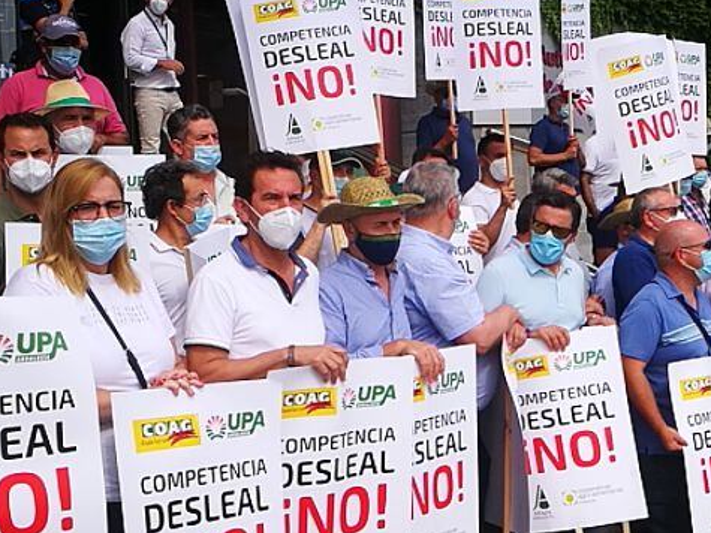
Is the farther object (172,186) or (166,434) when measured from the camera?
(172,186)

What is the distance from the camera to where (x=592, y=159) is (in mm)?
10832

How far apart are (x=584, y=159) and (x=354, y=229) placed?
6.86 metres

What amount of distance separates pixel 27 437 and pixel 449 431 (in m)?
1.94

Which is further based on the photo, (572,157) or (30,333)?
(572,157)

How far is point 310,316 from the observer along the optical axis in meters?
4.71

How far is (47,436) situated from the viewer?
12.3 ft

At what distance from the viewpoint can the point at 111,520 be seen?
161 inches

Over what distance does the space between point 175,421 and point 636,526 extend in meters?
2.94

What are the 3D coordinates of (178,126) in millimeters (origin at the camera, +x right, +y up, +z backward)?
(-848, 674, -6475)

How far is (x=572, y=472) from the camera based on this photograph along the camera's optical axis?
5618mm

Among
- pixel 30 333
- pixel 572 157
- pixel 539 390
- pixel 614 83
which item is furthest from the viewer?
pixel 572 157

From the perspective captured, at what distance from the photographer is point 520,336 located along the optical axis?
5.60m

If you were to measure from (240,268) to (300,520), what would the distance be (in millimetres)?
885

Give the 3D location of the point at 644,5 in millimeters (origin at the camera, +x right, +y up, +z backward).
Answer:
(3658, 3308, -16577)

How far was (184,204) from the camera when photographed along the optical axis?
5.40m

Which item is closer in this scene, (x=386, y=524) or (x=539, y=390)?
(x=386, y=524)

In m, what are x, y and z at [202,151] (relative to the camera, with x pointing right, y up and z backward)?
(-0.72, 0.54, -6.31)

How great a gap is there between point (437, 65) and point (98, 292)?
5.51 metres

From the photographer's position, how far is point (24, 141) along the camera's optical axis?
520 centimetres

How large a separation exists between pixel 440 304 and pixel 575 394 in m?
0.77

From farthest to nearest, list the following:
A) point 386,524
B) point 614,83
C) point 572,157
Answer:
point 572,157
point 614,83
point 386,524

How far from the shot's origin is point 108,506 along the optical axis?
4079 mm
